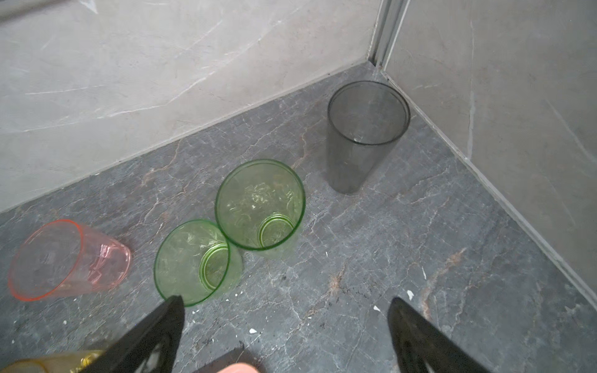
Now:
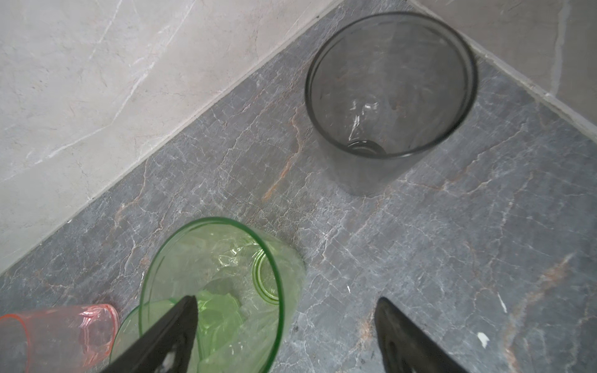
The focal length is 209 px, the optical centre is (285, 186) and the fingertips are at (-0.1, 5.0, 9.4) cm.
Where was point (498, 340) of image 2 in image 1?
[419, 296]
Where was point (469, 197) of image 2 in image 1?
[411, 206]
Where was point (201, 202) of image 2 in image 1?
[222, 178]
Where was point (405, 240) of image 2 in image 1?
[369, 226]
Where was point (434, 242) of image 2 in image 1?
[387, 230]
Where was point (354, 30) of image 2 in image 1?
[357, 85]
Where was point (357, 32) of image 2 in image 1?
[358, 87]
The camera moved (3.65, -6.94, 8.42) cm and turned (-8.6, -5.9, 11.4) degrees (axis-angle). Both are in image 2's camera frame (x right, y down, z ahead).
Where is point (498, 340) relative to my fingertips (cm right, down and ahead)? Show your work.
In image 1: (419, 296)
Lens distortion: small
With the camera's turn undone = (419, 296) rotated by (8.6, 5.9, -11.4) degrees = (460, 235)
Disparity in y = 235 − 340 = -105 px
Pixels from centre = 235 − 186 = 49 px
Depth = (focal length × move down − pixels from centre × move ahead) / disparity = (209 × (-6.94) − 49 × 8.42) / (-105) = (-1450.46 − 412.58) / (-105) = -1863.04 / (-105) = 17.7 cm
Right of the camera ≈ 18.1 cm
Down from the camera ≈ 12.2 cm
Offset = (right, down, depth) − fingertips = (18.1, 12.2, 17.7) − (-0.1, 5.0, 9.4) = (18.2, 7.2, 8.3) cm
Between the fingers? no
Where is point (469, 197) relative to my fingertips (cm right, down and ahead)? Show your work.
In image 1: (411, 206)
Lens distortion: small
With the camera's turn undone = (411, 206) rotated by (8.6, 5.9, -11.4) degrees = (442, 145)
Disparity in y = 145 − 197 = -52 px
Pixels from centre = 145 − 186 = -41 px
Depth = (focal length × move down − pixels from centre × move ahead) / disparity = (209 × (-6.94) − (-41) × 8.42) / (-52) = (-1450.46 − (-345.22)) / (-52) = -1105.24 / (-52) = 21.3 cm
Right of the camera = (x − centre x) × depth / focal length = (469 − 285) × 21.3 / 209 = 18.8 cm
Down from the camera = (y − centre y) × depth / focal length = (197 − 186) × 21.3 / 209 = 1.1 cm
Offset = (right, down, depth) − fingertips = (18.8, 1.1, 21.3) − (-0.1, 5.0, 9.4) = (18.9, -3.9, 11.9) cm
Between the fingers? no
